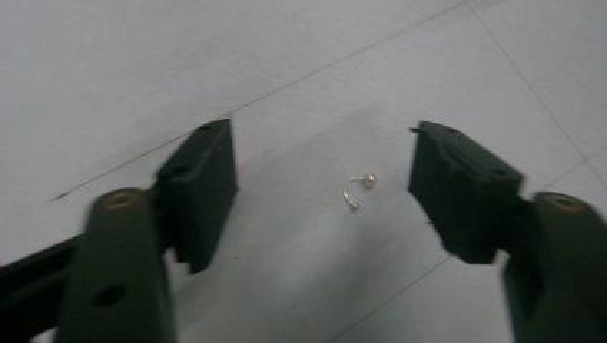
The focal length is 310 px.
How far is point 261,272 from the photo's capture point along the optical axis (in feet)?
0.363

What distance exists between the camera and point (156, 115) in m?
0.119

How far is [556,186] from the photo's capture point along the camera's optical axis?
0.433 ft

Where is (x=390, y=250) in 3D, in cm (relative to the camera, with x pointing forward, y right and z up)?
(11.8, 3.3, -3.0)

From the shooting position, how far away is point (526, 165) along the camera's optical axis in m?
0.133

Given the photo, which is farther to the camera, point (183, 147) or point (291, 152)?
point (291, 152)

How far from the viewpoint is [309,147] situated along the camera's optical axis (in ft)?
0.405

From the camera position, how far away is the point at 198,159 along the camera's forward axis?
0.080 meters

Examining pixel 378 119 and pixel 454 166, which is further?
pixel 378 119

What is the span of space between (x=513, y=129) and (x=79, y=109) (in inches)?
7.02

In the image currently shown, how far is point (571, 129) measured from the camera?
0.140 meters

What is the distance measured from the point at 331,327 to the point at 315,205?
1.73 inches

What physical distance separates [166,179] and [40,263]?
3.0 cm

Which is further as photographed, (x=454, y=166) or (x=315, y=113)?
(x=315, y=113)

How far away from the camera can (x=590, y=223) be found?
0.066m

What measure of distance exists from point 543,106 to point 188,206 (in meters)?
0.157

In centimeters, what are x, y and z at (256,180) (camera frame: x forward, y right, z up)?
(11.8, -1.8, -0.3)

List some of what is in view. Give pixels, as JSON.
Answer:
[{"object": "tiny curved metal ring", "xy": [360, 192]}]
